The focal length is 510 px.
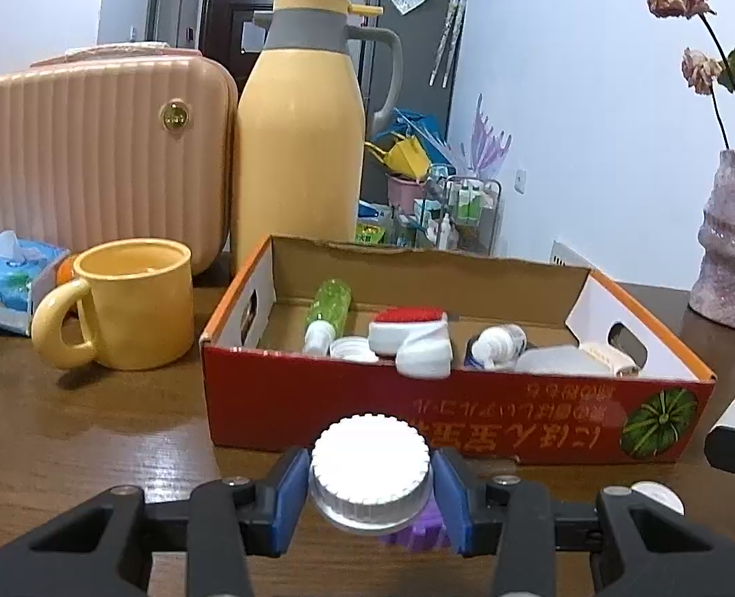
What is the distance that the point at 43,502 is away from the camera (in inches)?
8.73

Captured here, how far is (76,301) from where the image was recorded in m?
0.32

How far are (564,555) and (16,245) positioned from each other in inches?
19.12

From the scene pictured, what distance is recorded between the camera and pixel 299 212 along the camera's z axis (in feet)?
1.64

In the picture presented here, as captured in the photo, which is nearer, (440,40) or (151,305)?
(151,305)

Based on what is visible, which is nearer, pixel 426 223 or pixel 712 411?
pixel 712 411

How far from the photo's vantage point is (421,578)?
8.49 inches

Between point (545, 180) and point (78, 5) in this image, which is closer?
point (545, 180)

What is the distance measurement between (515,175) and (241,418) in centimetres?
188.6

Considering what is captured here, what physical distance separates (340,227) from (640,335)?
314 mm

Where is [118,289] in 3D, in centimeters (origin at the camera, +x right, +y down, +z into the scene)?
(-17.4, -0.8, 32.9)

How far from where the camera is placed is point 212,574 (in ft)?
0.21

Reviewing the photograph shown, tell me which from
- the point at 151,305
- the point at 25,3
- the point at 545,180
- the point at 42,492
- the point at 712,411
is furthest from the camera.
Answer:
the point at 25,3

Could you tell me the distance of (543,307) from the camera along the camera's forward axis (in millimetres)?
500

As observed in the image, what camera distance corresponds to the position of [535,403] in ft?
0.91

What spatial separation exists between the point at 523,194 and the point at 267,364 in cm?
179.9

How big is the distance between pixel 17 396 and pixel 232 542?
1.071 feet

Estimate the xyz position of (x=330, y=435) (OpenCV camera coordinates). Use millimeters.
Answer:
(-12, 42, 153)

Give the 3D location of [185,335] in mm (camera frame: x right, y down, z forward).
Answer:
(-143, 27, 383)

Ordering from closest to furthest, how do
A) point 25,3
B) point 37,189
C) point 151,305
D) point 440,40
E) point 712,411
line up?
point 151,305 < point 712,411 < point 37,189 < point 25,3 < point 440,40

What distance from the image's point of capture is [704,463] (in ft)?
1.01

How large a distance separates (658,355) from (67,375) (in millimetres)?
455

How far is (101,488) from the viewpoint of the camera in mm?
242
